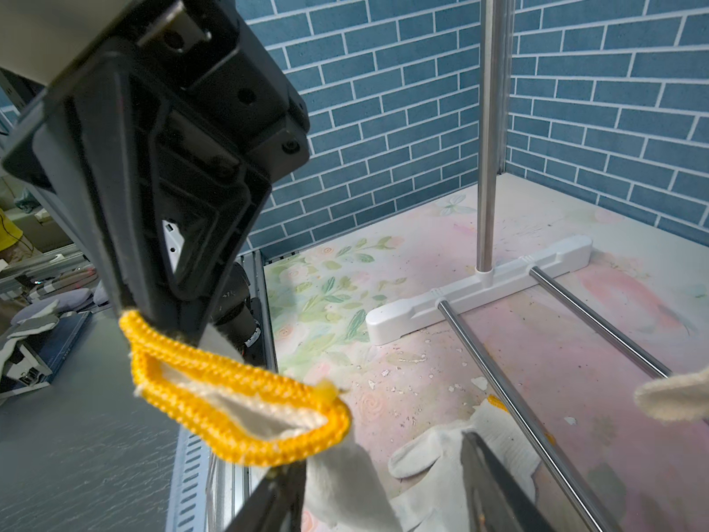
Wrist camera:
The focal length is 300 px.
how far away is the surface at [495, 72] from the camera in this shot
12.3 inches.
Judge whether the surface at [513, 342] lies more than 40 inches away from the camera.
No.
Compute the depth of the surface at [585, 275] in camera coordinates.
18.0 inches.
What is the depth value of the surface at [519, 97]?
29.4 inches.
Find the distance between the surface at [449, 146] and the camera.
32.0 inches.
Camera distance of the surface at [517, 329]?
16.2 inches.
